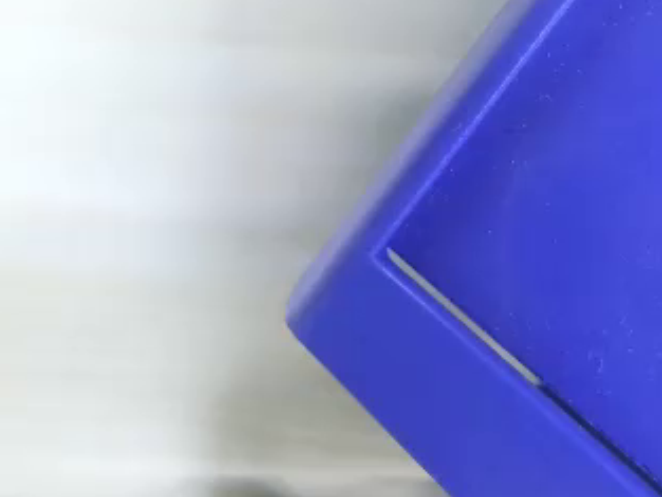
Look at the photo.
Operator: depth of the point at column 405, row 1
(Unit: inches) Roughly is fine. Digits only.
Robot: 5
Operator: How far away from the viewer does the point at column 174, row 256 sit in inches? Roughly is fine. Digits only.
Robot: 5
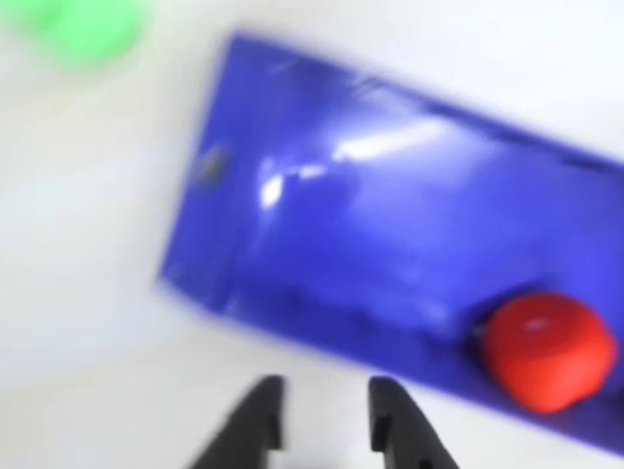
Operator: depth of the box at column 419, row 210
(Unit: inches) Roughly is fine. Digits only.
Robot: 10
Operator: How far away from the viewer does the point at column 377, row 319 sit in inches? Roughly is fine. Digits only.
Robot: 9
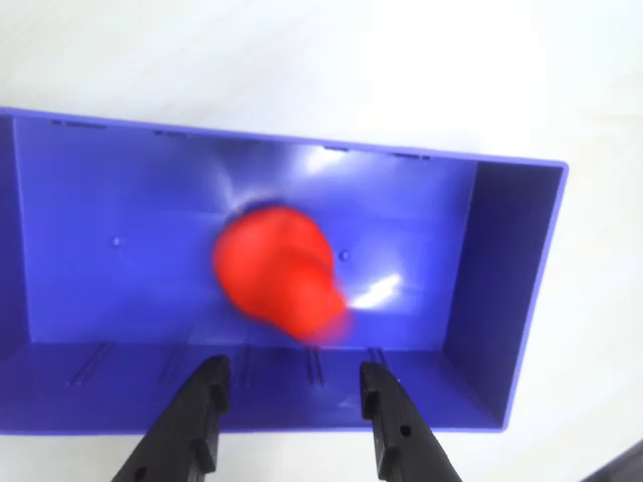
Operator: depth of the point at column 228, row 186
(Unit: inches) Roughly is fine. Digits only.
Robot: 8
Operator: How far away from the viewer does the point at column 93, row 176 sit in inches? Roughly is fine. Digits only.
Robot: 7
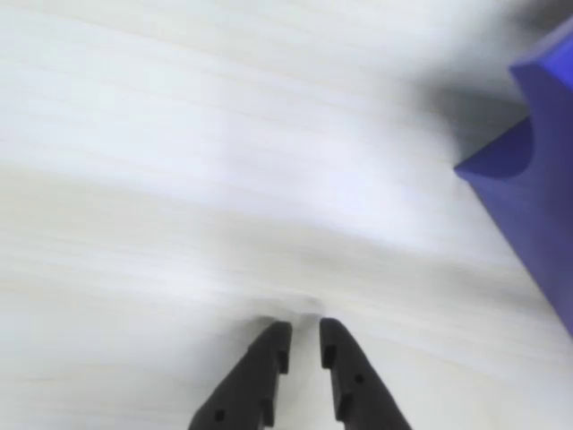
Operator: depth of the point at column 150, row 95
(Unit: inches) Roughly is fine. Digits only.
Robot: 5
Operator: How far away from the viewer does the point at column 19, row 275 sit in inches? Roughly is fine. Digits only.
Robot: 5
